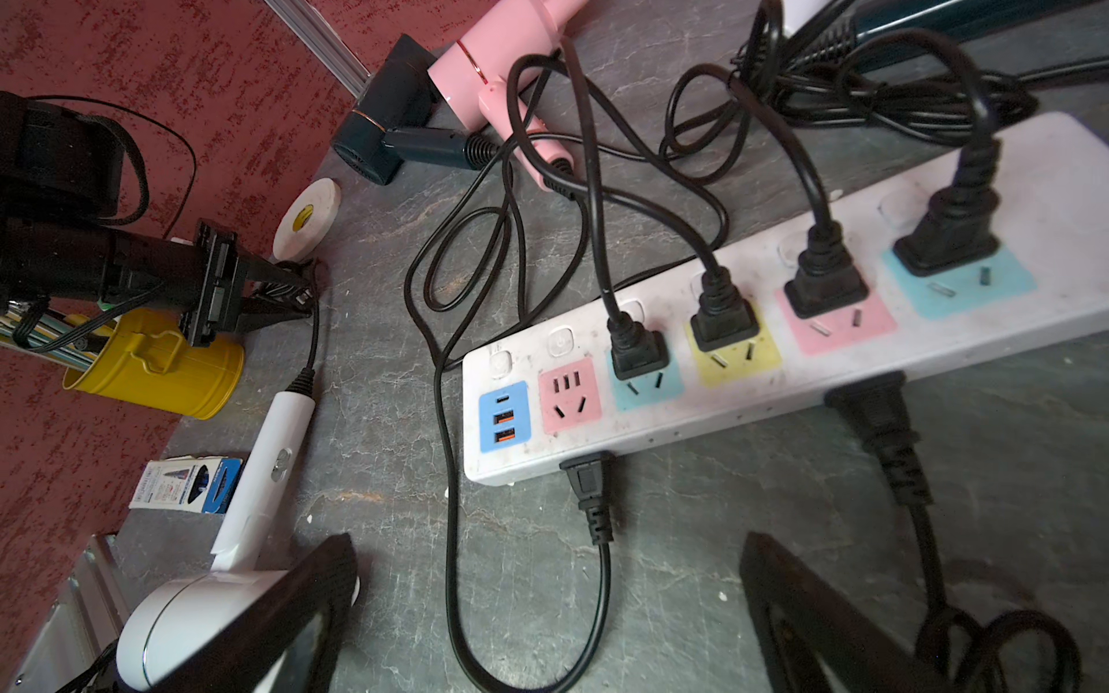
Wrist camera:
Which statement about distance from the camera is false: the power strip is nearer or the free pink socket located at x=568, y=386 is nearer?
Answer: The free pink socket is nearer
A vertical line starts at the photo's centre and slides sideways. To reach a side edge without ever crossing the black plug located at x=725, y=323, which way should it slide, right or left?
Answer: Left
If this were one lens of a stereo pair, which would show the larger disparity between left and right images: the free pink socket or the power strip?
Answer: The power strip
Should I advise someone starting from the free pink socket to search to the left in the image for the power strip?
Answer: No
Left or right: which direction should I push the black plug to widen its gap from the photo's centre line?
Answer: Right
Suppose the robot spins its wrist half a turn around the camera's viewing axis. Would the power strip then appear left or right of the free pink socket?
Answer: Left
